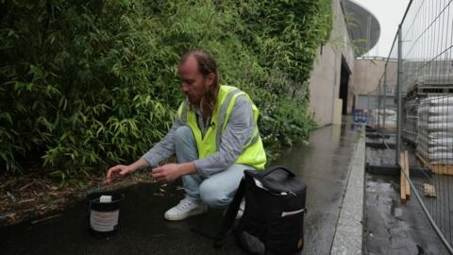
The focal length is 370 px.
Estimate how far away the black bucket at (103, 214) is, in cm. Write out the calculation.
Edges: (105, 191), (105, 236)
Actual size ≈ 29.8 cm
Apparent size = 236 − 191 = 45 px
Depth = focal length × actual size / apparent size = 370 × 29.8 / 45 = 245.0 cm
